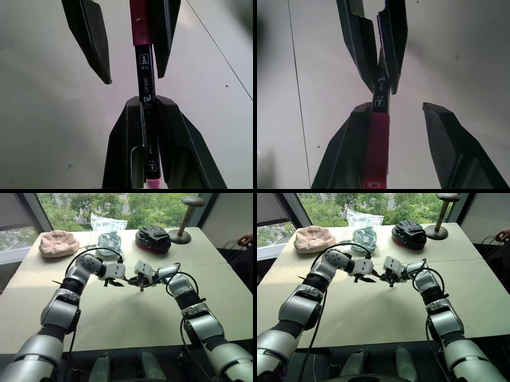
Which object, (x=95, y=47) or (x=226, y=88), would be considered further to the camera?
(x=226, y=88)

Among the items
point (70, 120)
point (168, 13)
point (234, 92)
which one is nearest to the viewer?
point (168, 13)

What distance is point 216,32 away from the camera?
0.232m

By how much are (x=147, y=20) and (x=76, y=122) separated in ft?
0.345

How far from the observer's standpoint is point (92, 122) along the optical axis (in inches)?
5.64

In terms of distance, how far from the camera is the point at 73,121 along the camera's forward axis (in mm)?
142

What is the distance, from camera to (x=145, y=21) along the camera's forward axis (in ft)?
0.257

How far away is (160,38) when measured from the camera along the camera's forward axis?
8.2 centimetres

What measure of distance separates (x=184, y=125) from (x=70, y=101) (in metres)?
0.115

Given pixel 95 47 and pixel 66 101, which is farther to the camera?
pixel 66 101

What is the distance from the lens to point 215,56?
0.676 feet

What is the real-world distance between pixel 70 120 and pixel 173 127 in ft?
0.343

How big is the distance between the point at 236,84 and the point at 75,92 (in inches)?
7.37

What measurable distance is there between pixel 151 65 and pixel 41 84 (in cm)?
12.1

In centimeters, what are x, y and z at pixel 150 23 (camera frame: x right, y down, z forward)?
(1.3, -3.7, 8.0)

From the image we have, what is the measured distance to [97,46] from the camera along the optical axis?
8.8 cm

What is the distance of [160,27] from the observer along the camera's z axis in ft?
0.261

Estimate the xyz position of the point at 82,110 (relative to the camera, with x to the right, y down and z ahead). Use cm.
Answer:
(-4.0, 1.5, 14.9)

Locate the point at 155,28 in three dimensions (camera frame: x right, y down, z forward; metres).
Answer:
(0.016, -0.034, 0.080)

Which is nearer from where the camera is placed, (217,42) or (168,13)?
(168,13)

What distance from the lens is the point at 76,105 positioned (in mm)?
150

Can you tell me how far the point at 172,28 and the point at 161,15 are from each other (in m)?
0.011

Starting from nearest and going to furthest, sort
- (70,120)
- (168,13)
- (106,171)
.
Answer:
(106,171)
(168,13)
(70,120)
